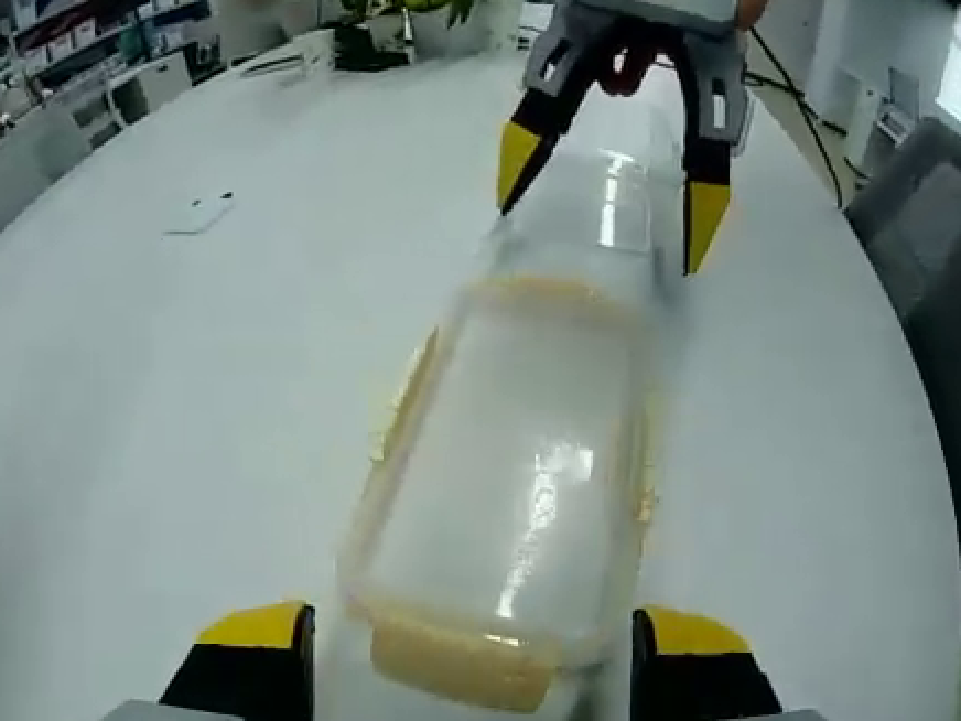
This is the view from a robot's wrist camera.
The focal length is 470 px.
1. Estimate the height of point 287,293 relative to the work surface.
About 0.0cm.
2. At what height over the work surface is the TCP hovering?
About 4.4cm.
